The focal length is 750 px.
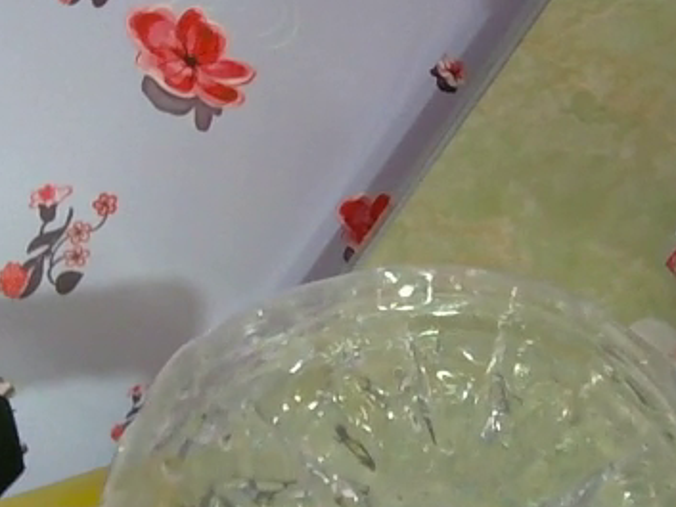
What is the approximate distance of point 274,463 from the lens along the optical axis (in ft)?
0.327

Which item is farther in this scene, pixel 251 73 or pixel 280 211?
pixel 280 211

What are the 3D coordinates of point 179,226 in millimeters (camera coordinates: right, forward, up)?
(-142, 696, 25)

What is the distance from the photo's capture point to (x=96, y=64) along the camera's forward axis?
60.6 cm

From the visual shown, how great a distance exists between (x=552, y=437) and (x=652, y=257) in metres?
0.452

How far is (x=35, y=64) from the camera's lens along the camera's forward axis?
586mm

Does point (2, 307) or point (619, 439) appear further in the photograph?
point (2, 307)

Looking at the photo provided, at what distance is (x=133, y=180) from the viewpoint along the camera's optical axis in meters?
0.659

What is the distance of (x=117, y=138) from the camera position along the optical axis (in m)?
0.638

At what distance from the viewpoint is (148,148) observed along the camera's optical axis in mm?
653

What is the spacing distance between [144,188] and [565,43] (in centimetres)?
39.9

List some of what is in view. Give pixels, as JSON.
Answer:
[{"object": "clear bottle", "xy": [437, 488]}]

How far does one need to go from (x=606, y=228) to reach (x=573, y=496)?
48.1cm

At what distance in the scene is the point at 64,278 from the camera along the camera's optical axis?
666 millimetres

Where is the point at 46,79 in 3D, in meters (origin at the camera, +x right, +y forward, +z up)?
(-0.224, 0.594, 0.136)

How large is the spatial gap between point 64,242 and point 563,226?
41.3 cm

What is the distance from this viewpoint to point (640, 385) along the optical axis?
0.321 feet

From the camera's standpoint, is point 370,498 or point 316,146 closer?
point 370,498
